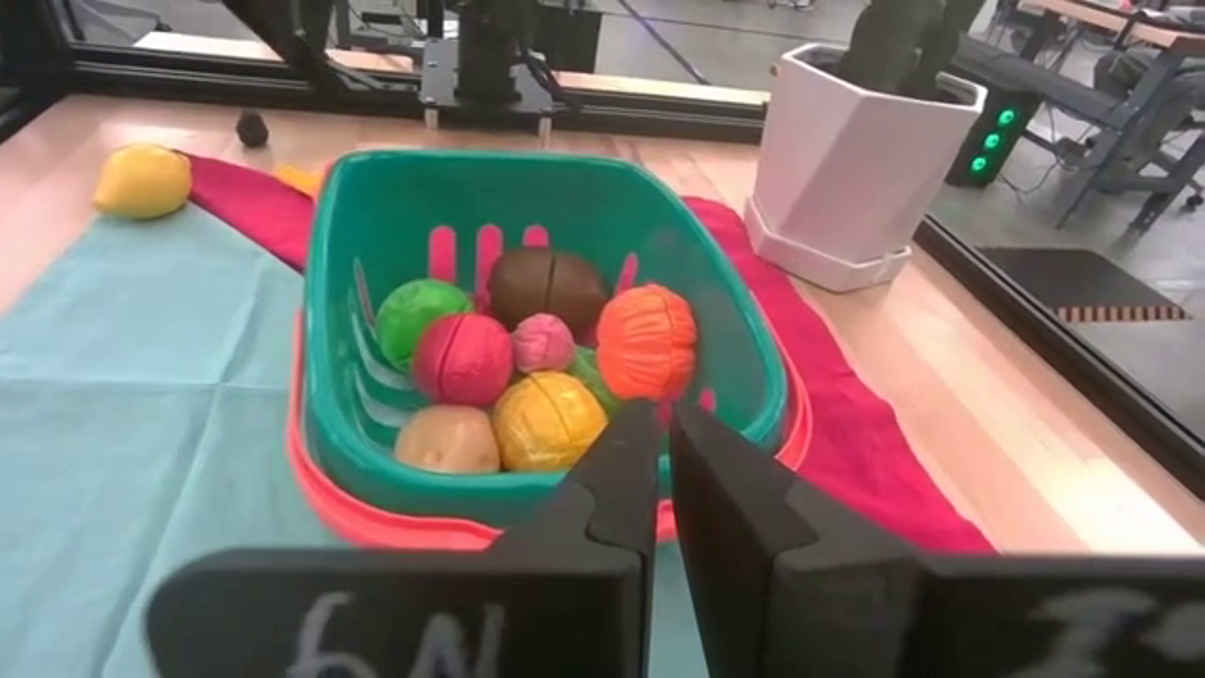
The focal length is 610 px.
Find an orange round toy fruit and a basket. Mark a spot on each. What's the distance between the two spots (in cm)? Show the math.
Orange round toy fruit: pixel (646, 332), depth ≈ 25.8 cm
Basket: pixel (424, 209), depth ≈ 33.1 cm
Difference across the image ≈ 13.3 cm
Depth difference = 33.1 − 25.8 = 7.3 cm
Distance = √(difference across the image² + depth difference²) = √(13.3² + 7.3²) = 15.2 cm
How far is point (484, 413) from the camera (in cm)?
26.2
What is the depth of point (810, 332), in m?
0.398
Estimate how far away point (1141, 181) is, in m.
3.236
